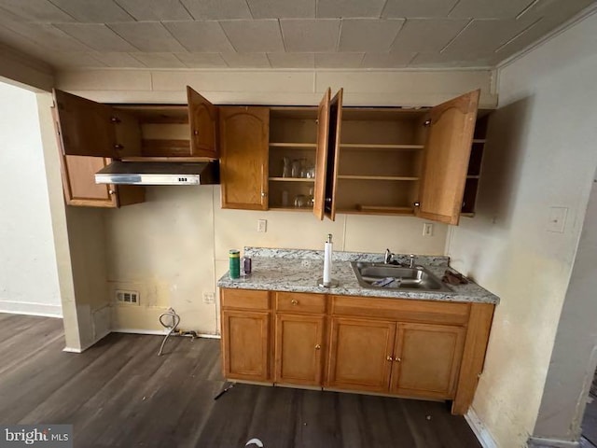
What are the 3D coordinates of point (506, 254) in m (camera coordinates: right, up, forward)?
(1.26, -0.18, 1.44)

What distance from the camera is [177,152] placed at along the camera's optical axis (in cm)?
208

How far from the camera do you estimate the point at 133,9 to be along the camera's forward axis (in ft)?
3.84

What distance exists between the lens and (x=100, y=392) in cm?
174

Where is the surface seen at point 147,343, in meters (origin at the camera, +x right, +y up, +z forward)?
(-1.44, -1.14, 2.27)

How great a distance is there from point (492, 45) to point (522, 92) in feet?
1.09

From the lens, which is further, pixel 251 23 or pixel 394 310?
pixel 394 310

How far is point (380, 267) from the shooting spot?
2.03m

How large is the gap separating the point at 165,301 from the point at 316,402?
1.66 meters

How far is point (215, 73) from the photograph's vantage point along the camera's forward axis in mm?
1812

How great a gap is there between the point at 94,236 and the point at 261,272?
1647 millimetres

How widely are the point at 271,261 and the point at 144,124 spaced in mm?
1633

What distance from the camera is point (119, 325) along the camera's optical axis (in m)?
2.42

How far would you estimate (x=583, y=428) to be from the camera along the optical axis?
149 centimetres

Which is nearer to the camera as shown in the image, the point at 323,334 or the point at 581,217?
the point at 581,217

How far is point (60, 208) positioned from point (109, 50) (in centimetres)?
129

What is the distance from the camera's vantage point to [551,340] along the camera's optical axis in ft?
3.72

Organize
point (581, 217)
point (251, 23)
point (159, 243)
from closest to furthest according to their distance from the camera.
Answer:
point (581, 217) < point (251, 23) < point (159, 243)

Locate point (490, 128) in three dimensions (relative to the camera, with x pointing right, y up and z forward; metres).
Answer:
(1.32, 0.66, 1.64)

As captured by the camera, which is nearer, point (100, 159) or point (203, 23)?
point (203, 23)

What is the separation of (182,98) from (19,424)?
2.38m

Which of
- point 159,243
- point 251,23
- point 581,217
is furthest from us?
point 159,243

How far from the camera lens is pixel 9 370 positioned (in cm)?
191
